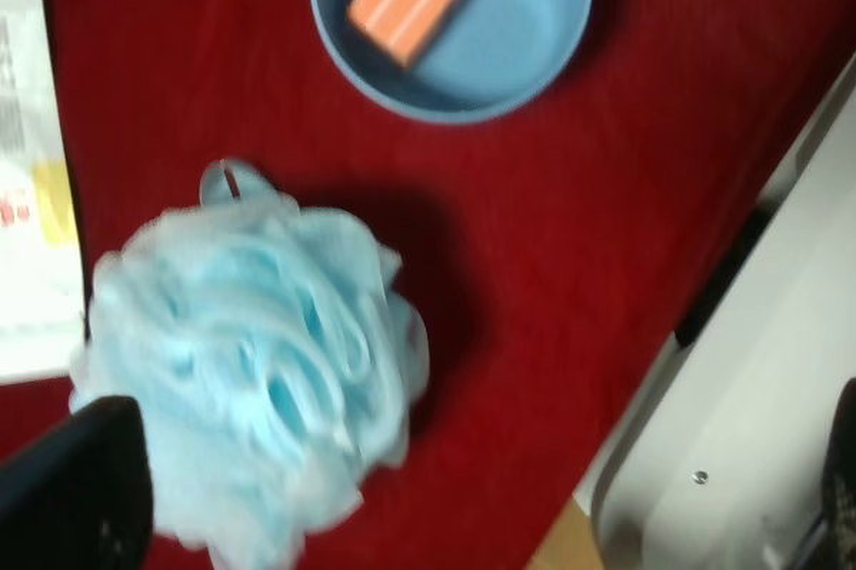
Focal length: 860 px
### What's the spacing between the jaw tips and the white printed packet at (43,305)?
Roughly 13.3 inches.

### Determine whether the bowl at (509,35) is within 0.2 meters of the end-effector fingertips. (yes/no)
No

